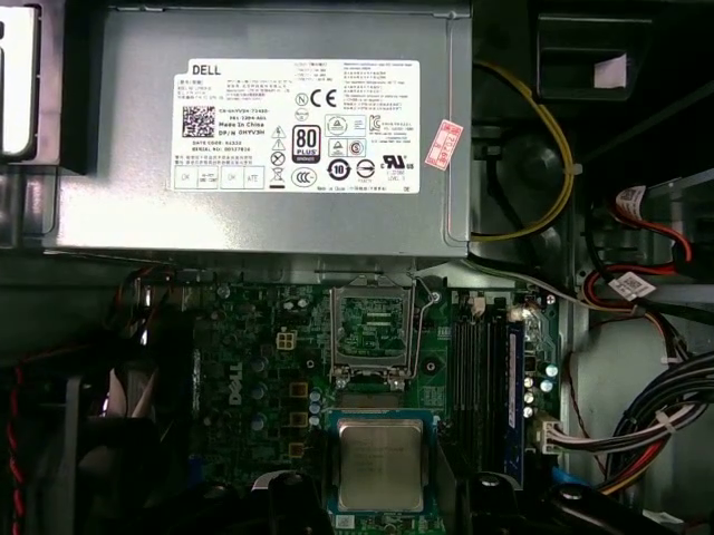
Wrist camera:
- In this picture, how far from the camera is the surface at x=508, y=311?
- About 261 mm
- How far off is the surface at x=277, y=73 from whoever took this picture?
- About 138 mm
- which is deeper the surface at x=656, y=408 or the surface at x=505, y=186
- The surface at x=505, y=186
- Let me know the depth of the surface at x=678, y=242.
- About 203 mm
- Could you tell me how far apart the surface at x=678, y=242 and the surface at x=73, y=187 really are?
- About 248 mm
